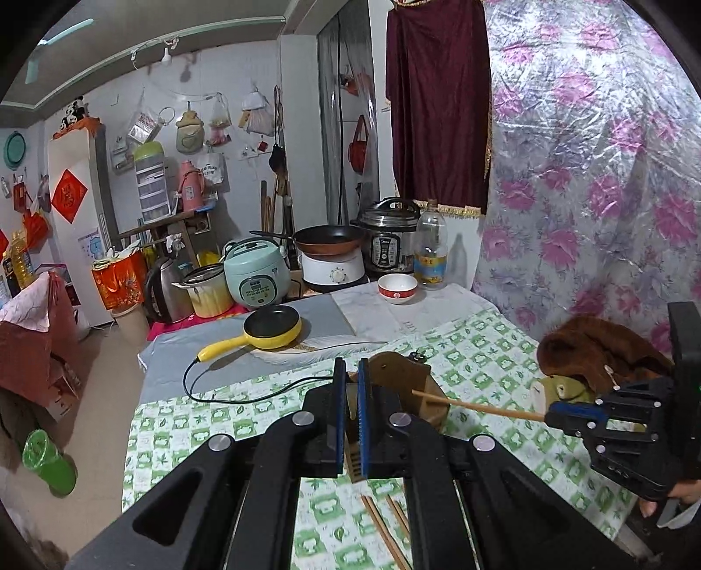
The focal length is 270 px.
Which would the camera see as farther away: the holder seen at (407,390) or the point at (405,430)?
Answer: The holder seen at (407,390), by depth.
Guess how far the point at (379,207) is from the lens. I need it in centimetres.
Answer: I'd estimate 98 cm.
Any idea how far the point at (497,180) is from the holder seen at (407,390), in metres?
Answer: 0.62 m
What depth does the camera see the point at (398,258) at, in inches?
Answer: About 37 in.
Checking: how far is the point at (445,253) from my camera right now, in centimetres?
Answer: Somewhere near 82 cm.
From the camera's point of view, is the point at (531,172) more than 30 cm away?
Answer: yep
